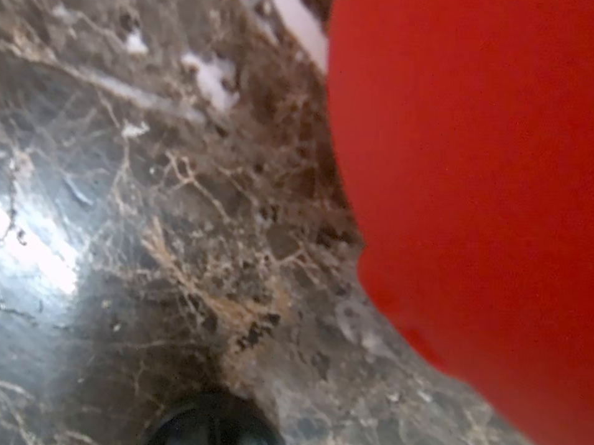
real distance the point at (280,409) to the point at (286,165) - 5.5 cm
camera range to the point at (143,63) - 8.1 cm
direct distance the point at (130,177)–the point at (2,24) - 3.7 cm
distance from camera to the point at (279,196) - 9.3 cm
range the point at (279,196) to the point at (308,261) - 1.6 cm
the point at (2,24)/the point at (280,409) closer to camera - the point at (2,24)
